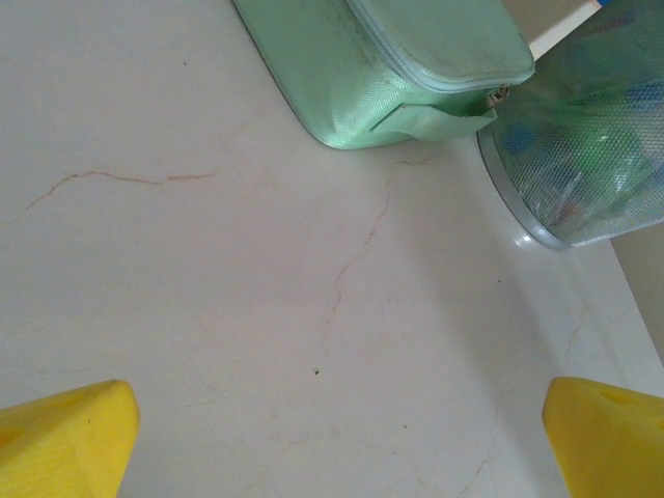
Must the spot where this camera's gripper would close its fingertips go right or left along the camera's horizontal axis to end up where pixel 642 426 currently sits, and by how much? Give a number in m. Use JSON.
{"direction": "right", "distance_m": 0.050}

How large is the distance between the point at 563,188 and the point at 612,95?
0.298 feet

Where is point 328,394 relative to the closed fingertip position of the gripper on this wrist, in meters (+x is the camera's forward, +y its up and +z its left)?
(0.135, -0.047, 0.004)

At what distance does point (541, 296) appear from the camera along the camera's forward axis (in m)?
0.419

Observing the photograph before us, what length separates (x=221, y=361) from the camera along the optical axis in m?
0.200

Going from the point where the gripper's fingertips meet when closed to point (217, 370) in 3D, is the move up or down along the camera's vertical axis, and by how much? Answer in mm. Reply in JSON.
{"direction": "down", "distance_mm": 24}

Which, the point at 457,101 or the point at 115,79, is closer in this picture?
the point at 115,79

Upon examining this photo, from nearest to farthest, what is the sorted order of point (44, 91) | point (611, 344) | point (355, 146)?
point (44, 91) → point (355, 146) → point (611, 344)

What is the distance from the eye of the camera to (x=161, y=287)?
195 mm

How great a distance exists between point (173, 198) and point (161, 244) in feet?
0.091

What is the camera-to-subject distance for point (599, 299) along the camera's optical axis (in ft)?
1.674

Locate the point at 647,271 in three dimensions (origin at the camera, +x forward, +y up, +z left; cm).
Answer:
(62.9, -3.6, -49.1)

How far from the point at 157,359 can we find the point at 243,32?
238mm

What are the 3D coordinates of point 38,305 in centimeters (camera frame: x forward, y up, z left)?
(16.4, -2.3, 11.9)

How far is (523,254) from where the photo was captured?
0.430m

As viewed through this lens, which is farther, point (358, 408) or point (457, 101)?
point (457, 101)

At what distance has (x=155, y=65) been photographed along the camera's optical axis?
9.45 inches

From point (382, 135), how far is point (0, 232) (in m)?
0.240

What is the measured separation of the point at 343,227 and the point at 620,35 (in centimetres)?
32.9

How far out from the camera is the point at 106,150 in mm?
204

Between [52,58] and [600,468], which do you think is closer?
[600,468]

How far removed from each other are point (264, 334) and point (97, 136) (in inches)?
5.20

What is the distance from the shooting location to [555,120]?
1.308 ft

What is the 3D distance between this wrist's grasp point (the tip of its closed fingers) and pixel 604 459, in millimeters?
52

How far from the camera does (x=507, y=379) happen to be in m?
0.334

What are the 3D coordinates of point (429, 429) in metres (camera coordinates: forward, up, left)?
(0.263, -0.117, -0.062)

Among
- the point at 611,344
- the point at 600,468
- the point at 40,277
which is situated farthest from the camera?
the point at 611,344
